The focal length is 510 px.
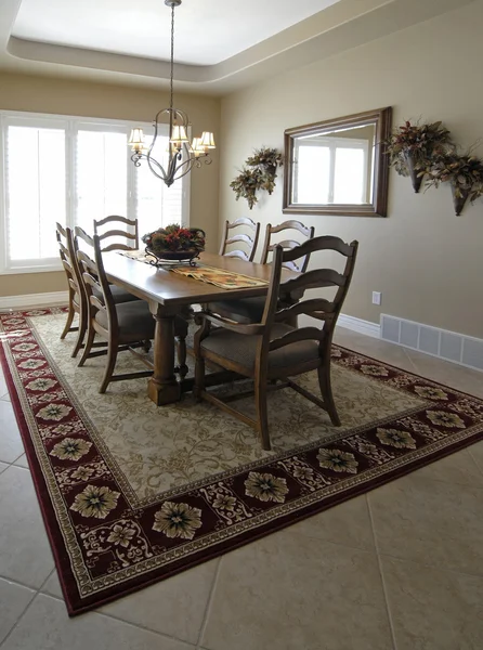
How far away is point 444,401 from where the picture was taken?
3117 mm

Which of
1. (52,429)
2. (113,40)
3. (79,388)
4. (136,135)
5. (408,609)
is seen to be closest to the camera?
(408,609)

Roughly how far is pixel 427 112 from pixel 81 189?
370 centimetres

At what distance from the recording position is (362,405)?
3.03 m

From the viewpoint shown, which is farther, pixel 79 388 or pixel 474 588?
pixel 79 388

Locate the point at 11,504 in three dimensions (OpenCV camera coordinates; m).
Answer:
(-0.90, 0.70, 1.98)

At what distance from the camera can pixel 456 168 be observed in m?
3.59

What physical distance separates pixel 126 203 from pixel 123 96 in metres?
1.19

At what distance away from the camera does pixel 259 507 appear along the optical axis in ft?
6.59

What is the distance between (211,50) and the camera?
5.07 m

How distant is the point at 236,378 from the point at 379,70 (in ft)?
9.84

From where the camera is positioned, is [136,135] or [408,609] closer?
[408,609]

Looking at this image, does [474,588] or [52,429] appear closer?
[474,588]

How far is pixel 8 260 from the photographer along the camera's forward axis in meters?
5.53

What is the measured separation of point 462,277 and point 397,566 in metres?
2.67

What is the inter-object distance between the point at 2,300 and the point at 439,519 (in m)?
5.06

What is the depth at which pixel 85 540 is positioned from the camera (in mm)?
1787

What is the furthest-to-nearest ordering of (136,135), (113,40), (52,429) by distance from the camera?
(113,40) > (136,135) > (52,429)

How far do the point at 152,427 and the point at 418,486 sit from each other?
53.2 inches

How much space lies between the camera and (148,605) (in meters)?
1.53

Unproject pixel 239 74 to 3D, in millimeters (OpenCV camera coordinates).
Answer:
(-17, -2639, 5320)

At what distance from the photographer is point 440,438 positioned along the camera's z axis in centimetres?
262

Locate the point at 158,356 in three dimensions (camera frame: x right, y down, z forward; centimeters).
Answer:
(-48, 19, 294)
